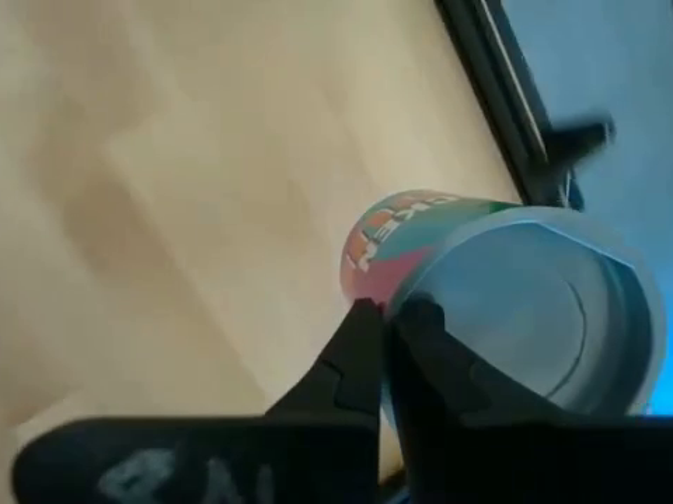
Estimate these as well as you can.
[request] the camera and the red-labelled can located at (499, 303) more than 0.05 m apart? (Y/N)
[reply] Y.
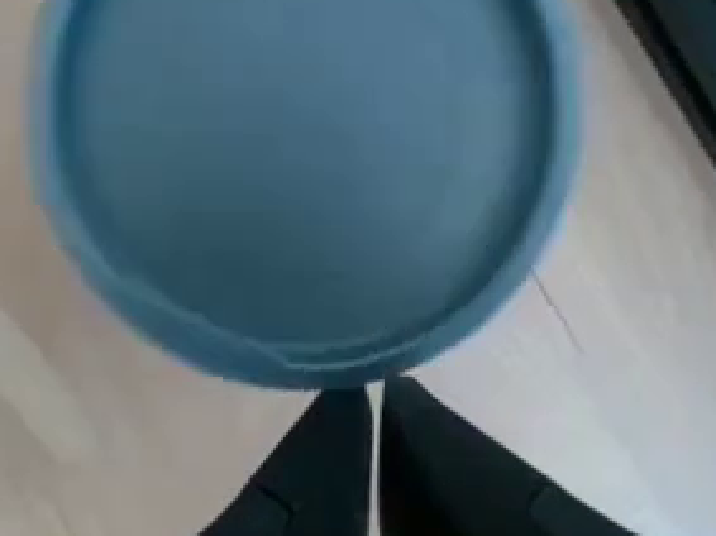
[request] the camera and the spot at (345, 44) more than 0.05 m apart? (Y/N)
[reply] Y.
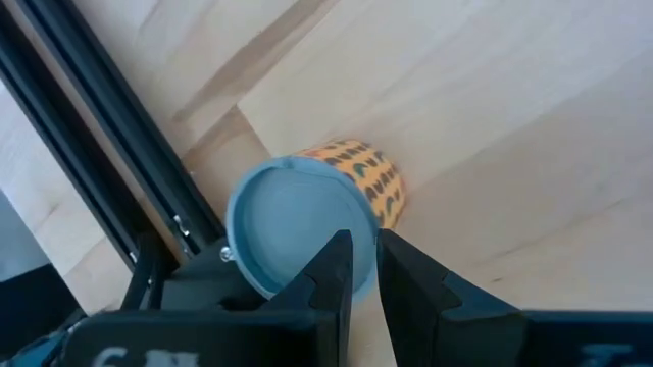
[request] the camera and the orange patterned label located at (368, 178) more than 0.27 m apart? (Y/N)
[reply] N.
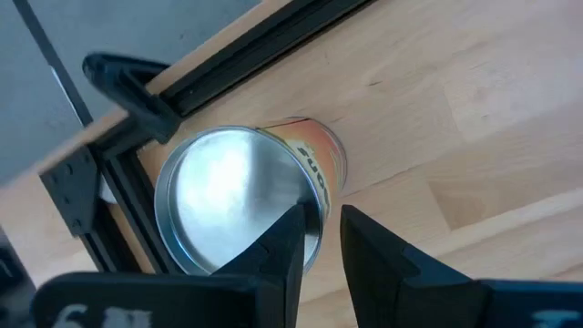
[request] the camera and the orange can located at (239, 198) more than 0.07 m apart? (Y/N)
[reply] Y.
